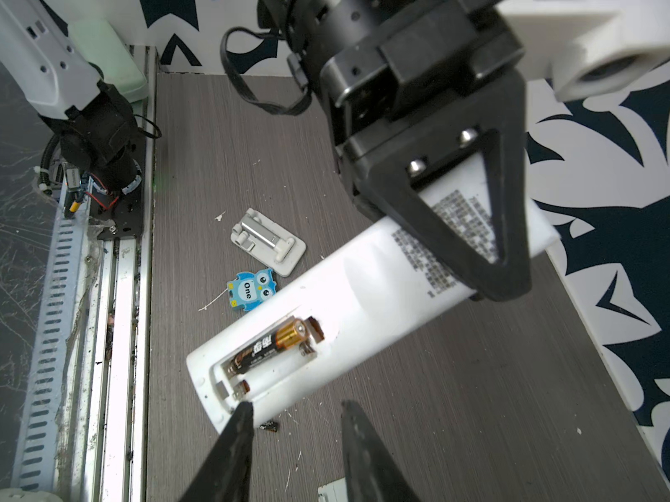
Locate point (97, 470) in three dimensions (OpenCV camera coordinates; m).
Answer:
(-0.266, 0.231, 0.280)

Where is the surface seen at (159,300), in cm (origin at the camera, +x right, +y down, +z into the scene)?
(-24.9, 6.5, 36.9)

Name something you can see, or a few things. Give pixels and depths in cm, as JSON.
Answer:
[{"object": "batteries", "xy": [277, 344], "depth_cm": 12.9}, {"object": "grey-white tray", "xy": [268, 241], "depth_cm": 42.4}, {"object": "white remote control", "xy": [351, 313], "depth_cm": 13.2}]

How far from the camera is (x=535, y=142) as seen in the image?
0.648m

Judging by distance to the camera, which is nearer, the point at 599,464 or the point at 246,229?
the point at 246,229

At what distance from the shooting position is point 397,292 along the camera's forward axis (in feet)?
0.432

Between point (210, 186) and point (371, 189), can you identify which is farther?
point (210, 186)

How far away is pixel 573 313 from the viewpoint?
55.7 centimetres

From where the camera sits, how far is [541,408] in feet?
1.530

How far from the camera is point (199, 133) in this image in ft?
1.635

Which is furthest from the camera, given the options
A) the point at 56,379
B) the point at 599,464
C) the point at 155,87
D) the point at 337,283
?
the point at 155,87

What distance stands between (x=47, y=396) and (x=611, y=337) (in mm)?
854

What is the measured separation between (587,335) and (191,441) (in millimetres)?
653

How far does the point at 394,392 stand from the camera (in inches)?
16.19

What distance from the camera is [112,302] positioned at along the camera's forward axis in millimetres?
356

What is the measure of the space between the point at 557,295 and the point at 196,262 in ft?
2.077

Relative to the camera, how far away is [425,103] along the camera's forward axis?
0.115m

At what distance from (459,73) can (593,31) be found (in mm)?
68
